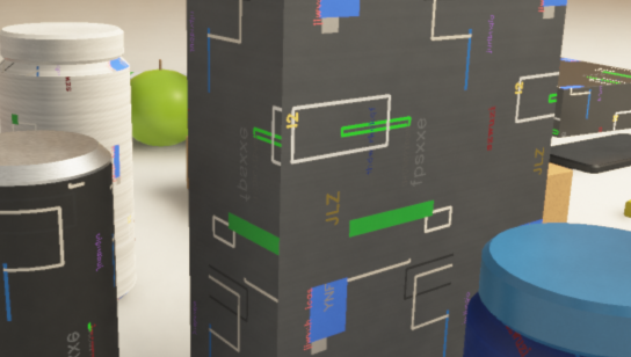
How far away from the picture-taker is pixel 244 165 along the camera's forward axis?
0.280m

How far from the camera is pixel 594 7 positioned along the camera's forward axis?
265.0cm

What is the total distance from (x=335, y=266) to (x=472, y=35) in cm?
10.1

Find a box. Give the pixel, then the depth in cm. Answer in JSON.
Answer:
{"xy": [356, 168], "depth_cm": 28.4}

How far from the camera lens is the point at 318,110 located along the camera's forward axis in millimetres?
266

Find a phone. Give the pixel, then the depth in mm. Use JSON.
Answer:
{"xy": [611, 152], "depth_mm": 783}

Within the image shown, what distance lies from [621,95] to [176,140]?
49.0cm

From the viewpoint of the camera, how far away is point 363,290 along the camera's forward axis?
0.302m

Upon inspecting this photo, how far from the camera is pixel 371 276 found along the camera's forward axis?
0.303 m

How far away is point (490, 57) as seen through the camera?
314mm

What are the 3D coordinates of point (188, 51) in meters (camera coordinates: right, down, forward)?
(-0.047, -0.047, 0.298)

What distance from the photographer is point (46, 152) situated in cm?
25.0

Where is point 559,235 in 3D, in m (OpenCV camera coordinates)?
(0.073, 0.017, 0.244)

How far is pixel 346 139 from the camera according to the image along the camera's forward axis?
0.278m

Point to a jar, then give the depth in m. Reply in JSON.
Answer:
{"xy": [592, 336], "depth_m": 0.201}
